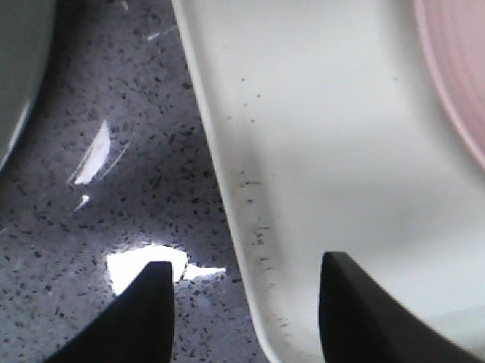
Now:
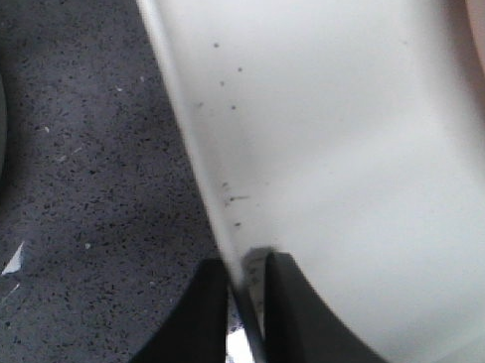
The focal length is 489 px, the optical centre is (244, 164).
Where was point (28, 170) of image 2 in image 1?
[92, 67]
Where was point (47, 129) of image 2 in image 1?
[125, 5]
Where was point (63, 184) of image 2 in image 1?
[141, 99]
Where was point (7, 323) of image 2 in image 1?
[49, 286]
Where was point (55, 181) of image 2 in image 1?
[130, 92]
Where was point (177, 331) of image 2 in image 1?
on the gripper
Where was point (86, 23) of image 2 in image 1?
out of view
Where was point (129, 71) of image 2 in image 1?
out of view
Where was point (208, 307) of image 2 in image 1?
on the gripper
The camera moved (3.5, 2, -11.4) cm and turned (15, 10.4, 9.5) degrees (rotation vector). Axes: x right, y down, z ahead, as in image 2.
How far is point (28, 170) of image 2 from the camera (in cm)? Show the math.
In image 1: (92, 67)
Lens distortion: small
Without the rotation = (92, 67) rotated by (-15, -10.4, -9.5) degrees = (-14, 229)
Shift in y = 229 - 170 = 59 px
Pixels from centre = 229 - 164 = 65 px
Depth = (focal length * move down - pixels from centre * move ahead) / shift = (489 * 2 - 65 * (-11.4)) / 59 = (978 - (-741)) / 59 = 1719 / 59 = 29.1 cm
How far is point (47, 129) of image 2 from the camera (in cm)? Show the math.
In image 1: (125, 5)
Lens distortion: small
Without the rotation = (125, 5) rotated by (-15, -10.4, -9.5) degrees = (18, 162)
Shift in y = 162 - 129 = 33 px
Pixels from centre = 162 - 164 = -2 px
Depth = (focal length * move down - pixels from centre * move ahead) / shift = (489 * 2 - (-2) * (-11.4)) / 33 = (978 - 22.8) / 33 = 955.2 / 33 = 28.9 cm
